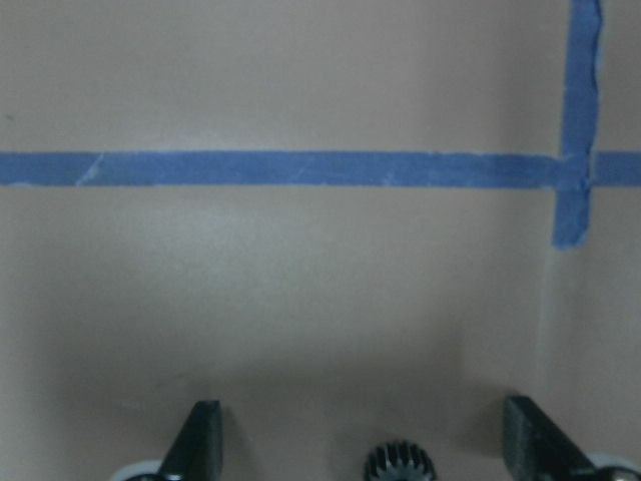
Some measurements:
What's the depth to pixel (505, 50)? ~12.8 centimeters
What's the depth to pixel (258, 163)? ~13.5 centimeters
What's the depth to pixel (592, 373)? ~13.8 centimeters
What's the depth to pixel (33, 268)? ~14.2 centimeters
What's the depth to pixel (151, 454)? ~14.8 centimeters
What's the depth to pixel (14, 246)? ~14.2 centimeters
